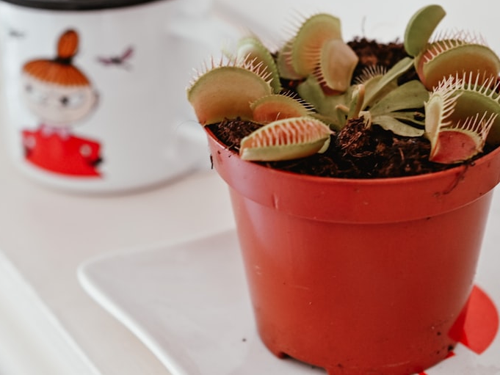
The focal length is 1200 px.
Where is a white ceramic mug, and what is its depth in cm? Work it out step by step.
Pixel: (103, 81)
Opposite edges: (6, 114), (220, 42)
Apparent size = √((220 − 6)² + (114 − 42)²) = 226 px
Actual size ≈ 8.8 cm
Distance from the camera = focal length × actual size / apparent size = 1200 × 8.8 / 226 = 46.7 cm
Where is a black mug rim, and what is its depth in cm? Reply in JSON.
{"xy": [93, 2], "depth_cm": 44.7}
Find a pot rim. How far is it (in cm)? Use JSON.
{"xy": [401, 178], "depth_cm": 32.4}
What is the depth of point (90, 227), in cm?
47.0
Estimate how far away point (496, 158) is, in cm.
33.2
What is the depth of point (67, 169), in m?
0.48
